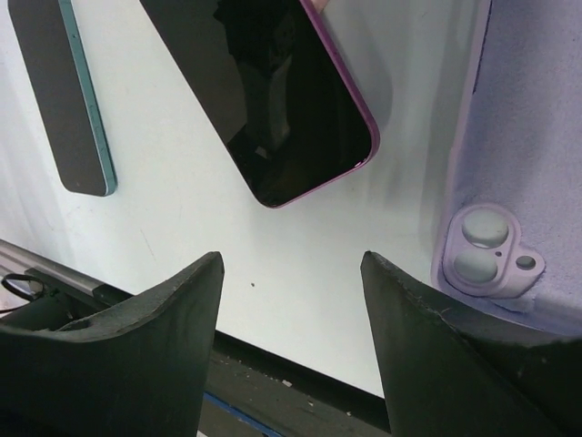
1. Which object, the surface at 452,87 or the surface at 60,355, has more distance to the camera?
the surface at 452,87
2. How far away from the viewer does the lilac case at 527,136 sit in cm?
approx. 12.1 centimetres
3. What depth would a depth sensor at the camera report for the surface at 501,136 in cm?
approx. 12.5 centimetres
4. How far do you reckon the lilac case at 527,136 is from the surface at 536,282 in cm?
approx. 5.6 centimetres
5. Say the depth of the surface at 536,282. In cm, please.
approx. 13.5 centimetres
6. How far off is the surface at 425,342 from whoever took this picture in cm?
approx. 8.1 centimetres
